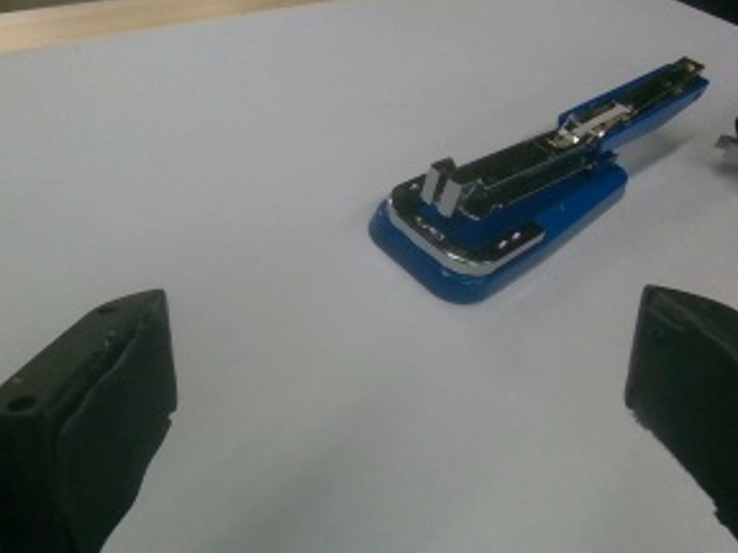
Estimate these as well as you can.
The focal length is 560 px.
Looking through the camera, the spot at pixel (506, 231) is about 219mm away.
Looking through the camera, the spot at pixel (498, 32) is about 406mm away.
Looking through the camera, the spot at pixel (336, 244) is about 221mm away.
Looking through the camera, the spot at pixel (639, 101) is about 280mm away.
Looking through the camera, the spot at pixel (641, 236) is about 259mm away.
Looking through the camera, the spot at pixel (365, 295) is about 205mm away.
